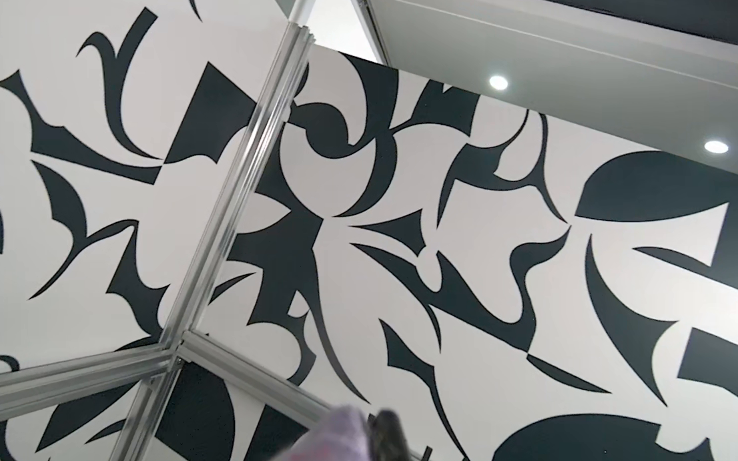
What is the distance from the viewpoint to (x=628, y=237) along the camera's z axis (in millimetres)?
591

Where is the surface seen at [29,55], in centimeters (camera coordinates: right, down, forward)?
(-28.6, -13.9, 36.0)

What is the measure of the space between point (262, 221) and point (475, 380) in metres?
0.38

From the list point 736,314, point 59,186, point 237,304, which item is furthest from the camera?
point 237,304

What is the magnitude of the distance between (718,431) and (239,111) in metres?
0.72

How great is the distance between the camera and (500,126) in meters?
0.64

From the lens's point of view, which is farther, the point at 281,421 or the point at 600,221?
the point at 281,421

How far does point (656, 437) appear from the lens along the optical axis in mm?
566

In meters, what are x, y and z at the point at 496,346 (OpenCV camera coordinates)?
(0.170, 0.140, 0.614)

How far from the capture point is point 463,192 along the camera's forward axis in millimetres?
641

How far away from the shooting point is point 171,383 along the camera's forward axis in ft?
2.29

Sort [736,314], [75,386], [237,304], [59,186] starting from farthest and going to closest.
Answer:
1. [237,304]
2. [736,314]
3. [75,386]
4. [59,186]

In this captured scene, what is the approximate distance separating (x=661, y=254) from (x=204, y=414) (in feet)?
2.19

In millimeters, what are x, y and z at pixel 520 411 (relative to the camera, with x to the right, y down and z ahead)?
(194, 213, 601)

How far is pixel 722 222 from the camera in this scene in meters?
0.57

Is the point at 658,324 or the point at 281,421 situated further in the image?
the point at 281,421

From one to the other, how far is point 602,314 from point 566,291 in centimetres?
4.8

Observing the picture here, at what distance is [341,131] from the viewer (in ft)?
2.27

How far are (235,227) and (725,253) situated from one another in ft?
2.20

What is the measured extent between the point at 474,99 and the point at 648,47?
2065mm

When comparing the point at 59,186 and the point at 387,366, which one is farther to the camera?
the point at 387,366

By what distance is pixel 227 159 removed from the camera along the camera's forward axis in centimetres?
67.8

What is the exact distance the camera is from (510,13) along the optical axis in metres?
2.34
